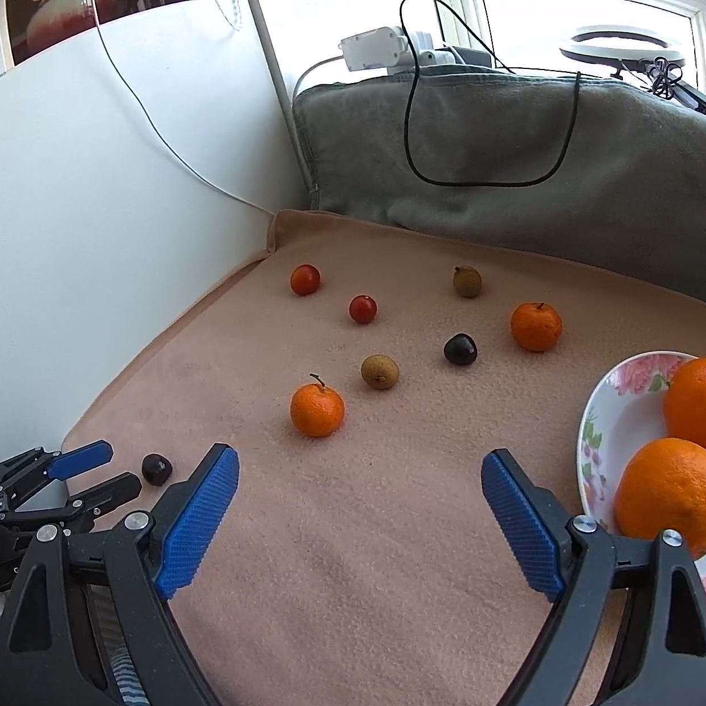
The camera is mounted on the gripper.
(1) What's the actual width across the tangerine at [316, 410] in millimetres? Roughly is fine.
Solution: about 38 mm
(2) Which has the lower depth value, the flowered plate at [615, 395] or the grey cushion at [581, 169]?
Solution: the flowered plate
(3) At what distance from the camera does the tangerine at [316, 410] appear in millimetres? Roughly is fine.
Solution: about 224 mm
